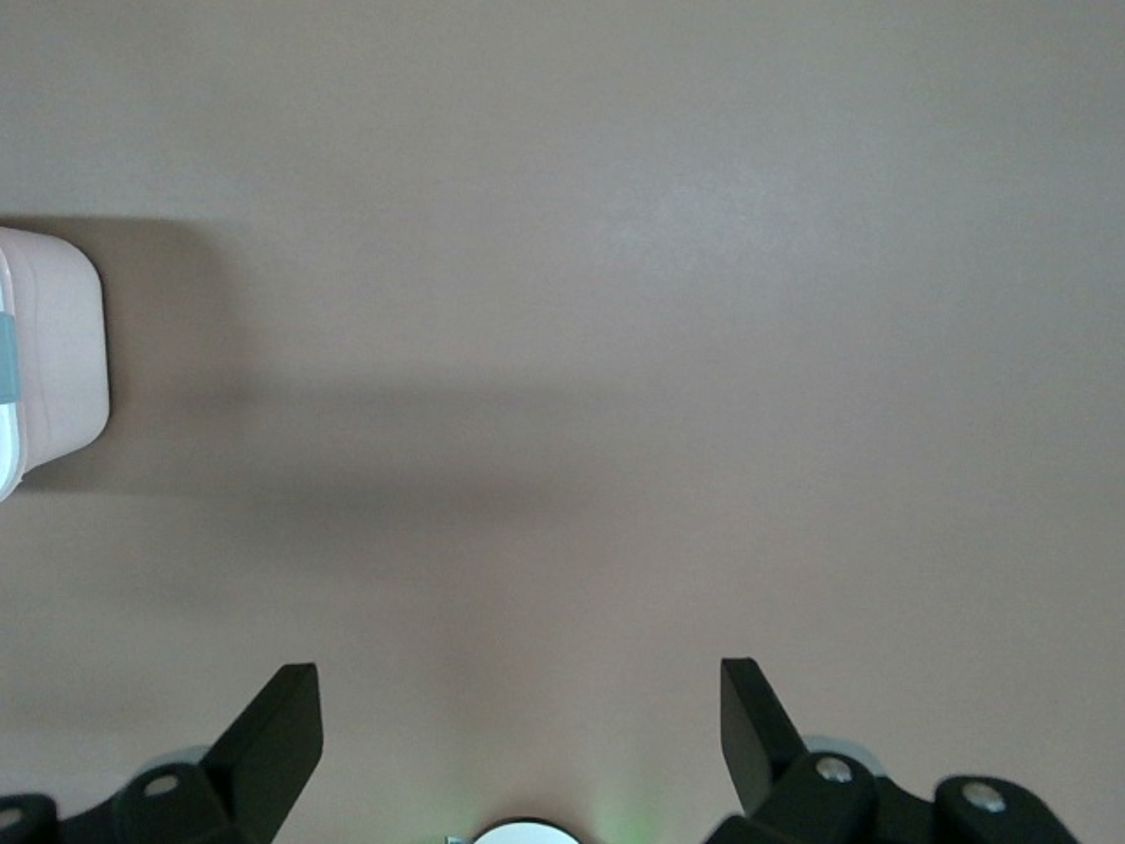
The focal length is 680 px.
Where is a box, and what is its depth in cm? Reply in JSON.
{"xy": [55, 350], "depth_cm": 54.5}
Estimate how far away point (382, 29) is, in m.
0.565
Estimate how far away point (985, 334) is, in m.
0.587
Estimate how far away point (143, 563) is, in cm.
67.7
